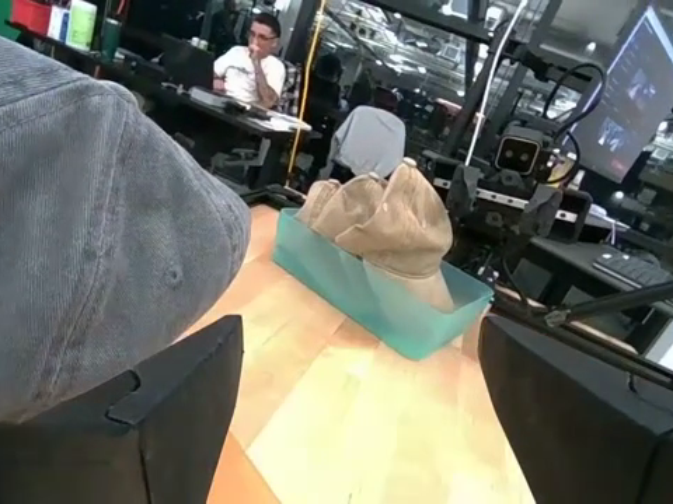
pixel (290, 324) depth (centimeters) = 47.6
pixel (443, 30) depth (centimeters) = 339.3
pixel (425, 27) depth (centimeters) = 343.1
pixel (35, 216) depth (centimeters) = 12.7
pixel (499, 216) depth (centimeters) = 58.0
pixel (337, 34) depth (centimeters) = 349.2
